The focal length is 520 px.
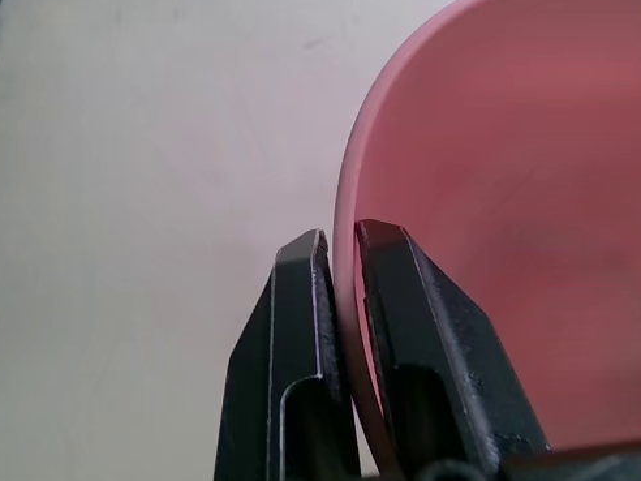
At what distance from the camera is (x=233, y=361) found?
0.068 meters

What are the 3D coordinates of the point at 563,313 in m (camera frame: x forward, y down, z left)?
(0.142, 0.020, -0.065)

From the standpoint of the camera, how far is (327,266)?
0.084 metres

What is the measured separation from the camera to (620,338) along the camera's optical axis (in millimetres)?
143

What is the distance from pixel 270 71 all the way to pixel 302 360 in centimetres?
17.4

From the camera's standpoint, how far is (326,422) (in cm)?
6.5

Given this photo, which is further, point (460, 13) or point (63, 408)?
point (63, 408)

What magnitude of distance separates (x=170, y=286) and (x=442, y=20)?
12.9cm

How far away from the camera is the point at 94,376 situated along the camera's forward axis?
0.168m

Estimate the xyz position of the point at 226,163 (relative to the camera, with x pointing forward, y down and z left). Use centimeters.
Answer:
(19.9, -3.0, 3.7)

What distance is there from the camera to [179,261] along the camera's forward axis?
18.4 cm

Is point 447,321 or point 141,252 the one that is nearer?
point 447,321

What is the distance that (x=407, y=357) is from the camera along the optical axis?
0.211 feet

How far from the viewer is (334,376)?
69 millimetres

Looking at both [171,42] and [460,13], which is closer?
[460,13]

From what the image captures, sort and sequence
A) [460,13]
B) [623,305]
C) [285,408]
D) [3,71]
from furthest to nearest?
[3,71] → [623,305] → [460,13] → [285,408]

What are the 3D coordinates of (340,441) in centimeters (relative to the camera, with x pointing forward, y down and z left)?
(6.5, 2.5, -0.2)

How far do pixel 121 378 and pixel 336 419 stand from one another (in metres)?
0.125

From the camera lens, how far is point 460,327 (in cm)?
6.8

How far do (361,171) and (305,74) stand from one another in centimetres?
14.2

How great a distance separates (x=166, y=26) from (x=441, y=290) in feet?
0.652

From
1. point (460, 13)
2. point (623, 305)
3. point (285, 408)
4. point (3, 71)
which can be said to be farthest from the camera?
point (3, 71)

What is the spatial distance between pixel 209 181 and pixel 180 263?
0.113 feet
